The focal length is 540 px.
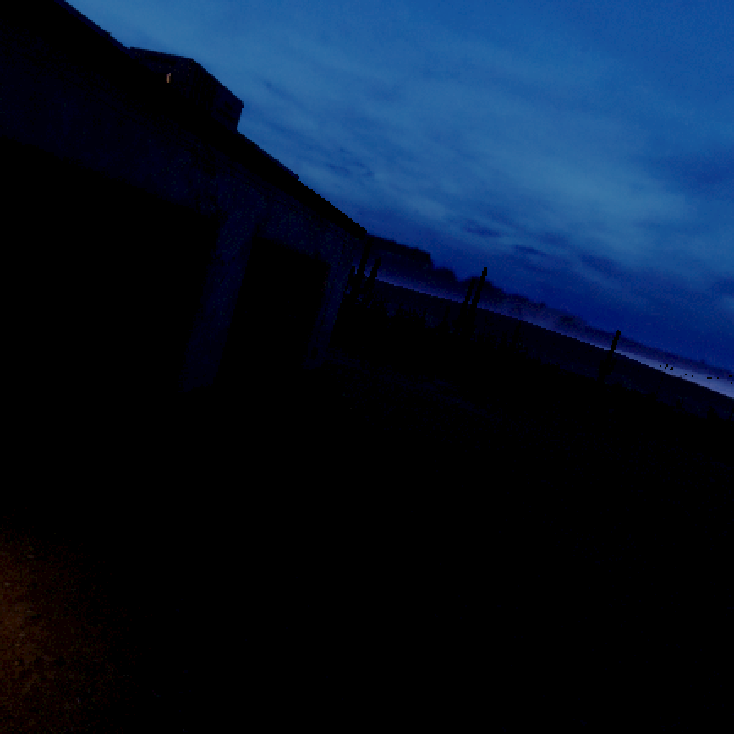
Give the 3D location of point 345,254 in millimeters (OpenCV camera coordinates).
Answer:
(-536, -2559, 12039)

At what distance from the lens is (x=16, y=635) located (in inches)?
142

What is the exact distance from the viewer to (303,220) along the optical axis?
9.33 metres

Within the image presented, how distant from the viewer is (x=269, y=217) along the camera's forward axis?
8135 mm

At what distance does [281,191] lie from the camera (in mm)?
8231

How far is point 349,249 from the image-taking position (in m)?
12.1

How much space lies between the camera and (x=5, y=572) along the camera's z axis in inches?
165

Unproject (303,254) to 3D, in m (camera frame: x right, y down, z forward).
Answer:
(-1.21, -2.09, 9.82)

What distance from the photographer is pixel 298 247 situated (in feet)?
31.2

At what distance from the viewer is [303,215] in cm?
921

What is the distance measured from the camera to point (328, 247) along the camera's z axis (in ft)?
35.8

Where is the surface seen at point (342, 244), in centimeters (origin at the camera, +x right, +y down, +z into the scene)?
(-59, -269, 1161)
